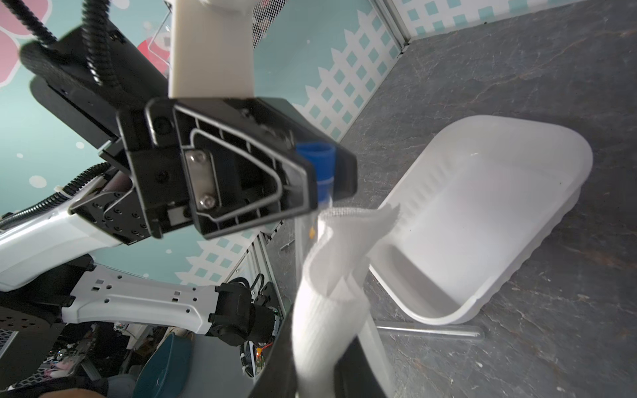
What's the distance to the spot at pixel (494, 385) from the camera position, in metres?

The depth is 0.225 m.

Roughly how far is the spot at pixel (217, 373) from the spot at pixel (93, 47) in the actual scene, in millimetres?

It comes to 671 mm.

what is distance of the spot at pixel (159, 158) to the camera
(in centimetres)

11.1 cm from the camera.

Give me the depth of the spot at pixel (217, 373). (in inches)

The depth is 21.9 in.

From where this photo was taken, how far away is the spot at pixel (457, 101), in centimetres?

Maybe 42.4 cm.

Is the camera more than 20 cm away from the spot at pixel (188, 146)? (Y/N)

N.

